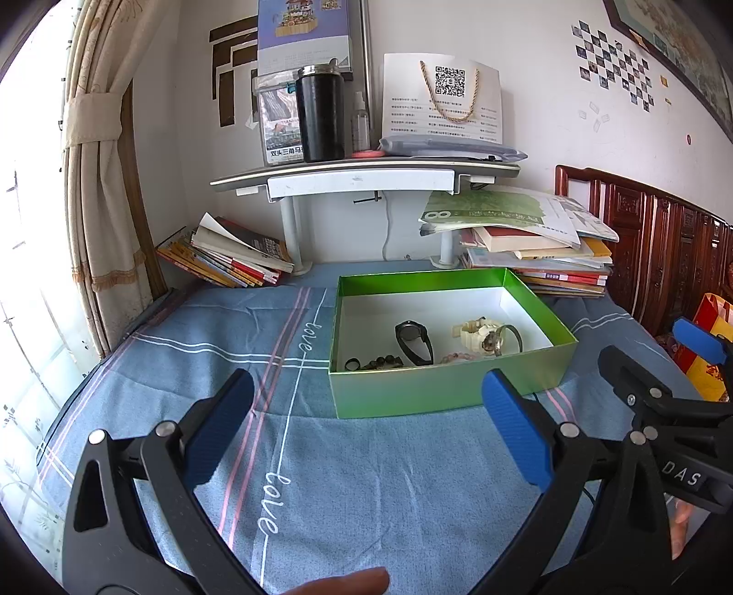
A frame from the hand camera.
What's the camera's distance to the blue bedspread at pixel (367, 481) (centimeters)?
The blue bedspread at pixel (367, 481) has a depth from the camera of 21 cm.
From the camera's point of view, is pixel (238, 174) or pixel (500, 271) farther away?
Comparing pixel (500, 271) with pixel (238, 174), the object at greater depth is pixel (500, 271).
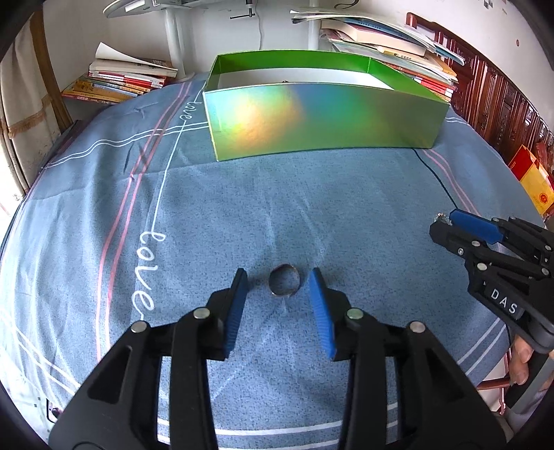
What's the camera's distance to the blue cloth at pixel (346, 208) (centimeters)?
The blue cloth at pixel (346, 208) has a depth from the camera of 16 cm.
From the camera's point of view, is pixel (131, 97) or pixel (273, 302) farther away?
Comparing pixel (273, 302) with pixel (131, 97), the object at greater depth is pixel (131, 97).
